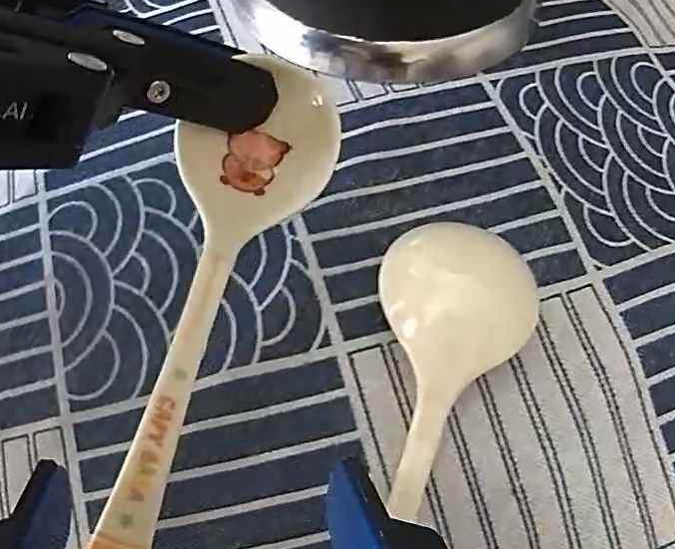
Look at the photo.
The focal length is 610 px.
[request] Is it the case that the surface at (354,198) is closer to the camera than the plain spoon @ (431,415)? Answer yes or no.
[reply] No
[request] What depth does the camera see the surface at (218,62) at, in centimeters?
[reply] 13.7 centimeters from the camera.
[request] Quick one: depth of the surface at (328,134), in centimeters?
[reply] That's 16.4 centimeters.
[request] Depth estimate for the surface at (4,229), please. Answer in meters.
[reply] 0.174 meters or so.
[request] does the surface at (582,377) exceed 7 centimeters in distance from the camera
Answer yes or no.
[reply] Yes
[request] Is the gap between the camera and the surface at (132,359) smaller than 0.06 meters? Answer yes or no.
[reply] No
